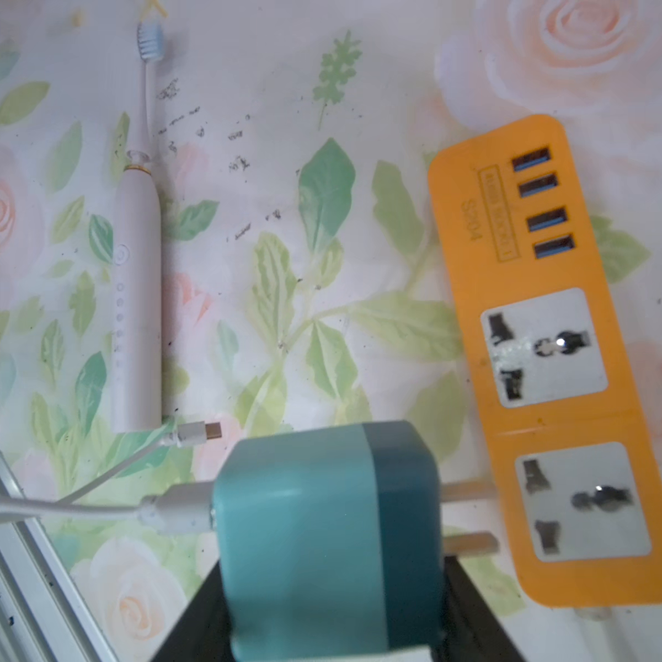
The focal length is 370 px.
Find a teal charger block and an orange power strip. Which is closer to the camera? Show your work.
Teal charger block: pixel (325, 500), depth ≈ 7.0 cm
Orange power strip: pixel (575, 470), depth ≈ 12.4 cm
Compare the depths: 7.0 < 12.4
Closer: teal charger block
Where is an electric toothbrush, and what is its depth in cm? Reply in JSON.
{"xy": [137, 212], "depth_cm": 20.5}
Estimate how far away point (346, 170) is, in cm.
18.7
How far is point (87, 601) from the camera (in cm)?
22.5
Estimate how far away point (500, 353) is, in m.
0.133
